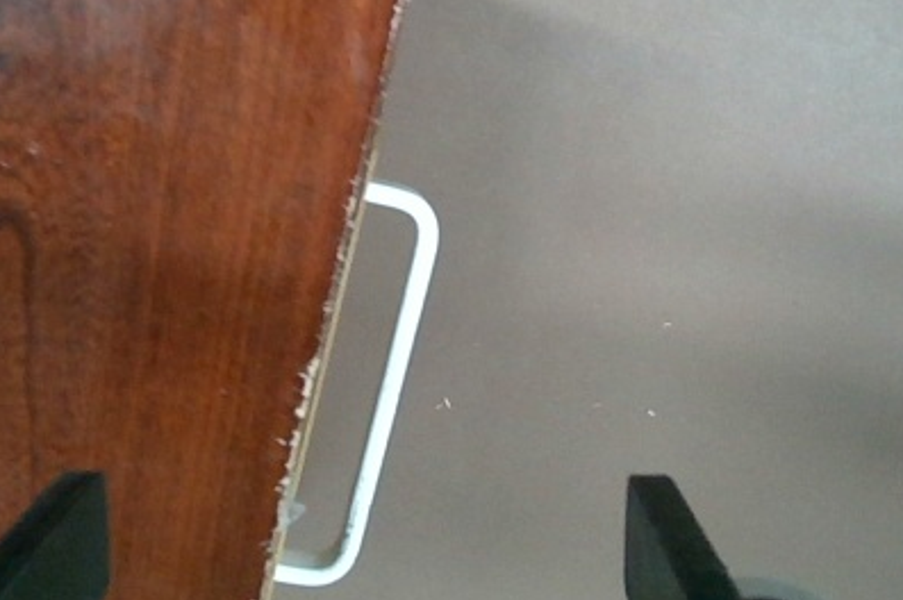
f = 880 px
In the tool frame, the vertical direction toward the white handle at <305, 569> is down.
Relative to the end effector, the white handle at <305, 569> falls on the left.
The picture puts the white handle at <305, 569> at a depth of 348 millimeters.
